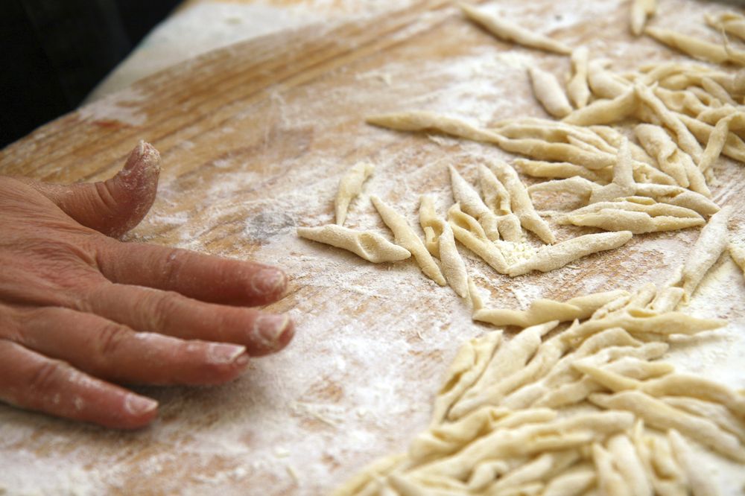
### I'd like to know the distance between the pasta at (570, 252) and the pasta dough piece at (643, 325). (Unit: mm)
The vector from the pasta at (570, 252) to the pasta dough piece at (643, 325) has a length of 51 mm.

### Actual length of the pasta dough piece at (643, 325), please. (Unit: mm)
The longest measurement of the pasta dough piece at (643, 325) is around 58 mm.

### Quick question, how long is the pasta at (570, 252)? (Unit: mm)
The object referred to as the pasta at (570, 252) is roughly 50 mm long.

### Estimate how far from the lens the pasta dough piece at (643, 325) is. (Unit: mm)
The pasta dough piece at (643, 325) lies at roughly 361 mm from the camera.

